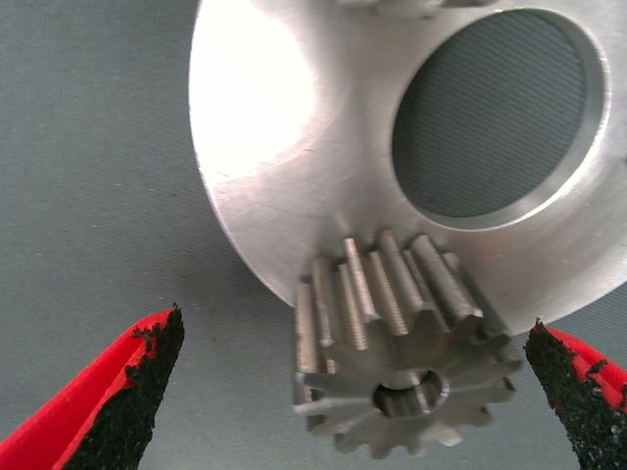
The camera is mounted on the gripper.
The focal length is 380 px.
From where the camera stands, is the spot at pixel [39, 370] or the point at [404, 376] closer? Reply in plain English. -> Out of the spot at pixel [39, 370] and the point at [404, 376], closest to the camera is the point at [404, 376].
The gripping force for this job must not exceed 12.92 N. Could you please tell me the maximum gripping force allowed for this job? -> The maximum gripping force allowed is 12.92 N.
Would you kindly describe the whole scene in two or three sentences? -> A toothed metal part sits next to a flat, shiny metal piece with a round opening, on a dark grey surface. Two red gripper fingers with rough black tips reach in from the lower left and lower right.
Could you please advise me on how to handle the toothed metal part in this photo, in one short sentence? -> Grip it firmly but gently, taking care not to knock or scratch its teeth.
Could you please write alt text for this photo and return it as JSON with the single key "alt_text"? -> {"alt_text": "Red gripper fingers with black tips on either side of a metal gear, beside a shiny metal disc with a round hole, on a dark grey surface."}
